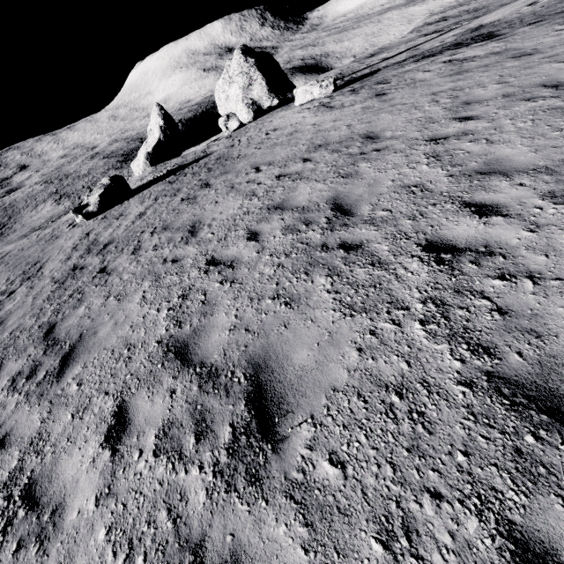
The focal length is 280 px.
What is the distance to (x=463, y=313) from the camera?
3.05 metres

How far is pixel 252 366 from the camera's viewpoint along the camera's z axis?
3.50m

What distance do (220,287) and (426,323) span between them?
333cm

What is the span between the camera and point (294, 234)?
5.56m

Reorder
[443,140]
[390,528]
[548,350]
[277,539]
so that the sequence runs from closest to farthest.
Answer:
1. [390,528]
2. [277,539]
3. [548,350]
4. [443,140]

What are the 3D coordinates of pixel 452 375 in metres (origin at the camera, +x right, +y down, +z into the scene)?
(1.59, 0.87, 2.63)

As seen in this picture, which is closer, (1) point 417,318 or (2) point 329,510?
(2) point 329,510

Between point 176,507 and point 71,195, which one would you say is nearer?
point 176,507

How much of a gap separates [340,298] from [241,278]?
196cm

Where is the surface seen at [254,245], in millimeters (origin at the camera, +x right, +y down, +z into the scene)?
(-571, -752, 5797)

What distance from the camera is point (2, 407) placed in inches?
183

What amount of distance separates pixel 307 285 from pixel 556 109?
6217 millimetres

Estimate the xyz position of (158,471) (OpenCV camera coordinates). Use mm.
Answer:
(-1278, 1951, 2910)

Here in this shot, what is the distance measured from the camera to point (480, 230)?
387 cm

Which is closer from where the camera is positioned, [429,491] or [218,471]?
[429,491]

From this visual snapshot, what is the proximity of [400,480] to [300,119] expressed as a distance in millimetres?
16165

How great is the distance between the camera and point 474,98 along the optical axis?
7555 millimetres

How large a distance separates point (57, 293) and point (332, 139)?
9532mm

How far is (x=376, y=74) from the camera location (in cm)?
1862

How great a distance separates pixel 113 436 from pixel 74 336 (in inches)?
122

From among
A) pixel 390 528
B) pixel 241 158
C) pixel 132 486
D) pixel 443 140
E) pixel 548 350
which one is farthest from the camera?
pixel 241 158

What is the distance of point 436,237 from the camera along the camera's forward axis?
4.08m

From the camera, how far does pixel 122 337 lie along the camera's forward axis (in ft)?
16.3
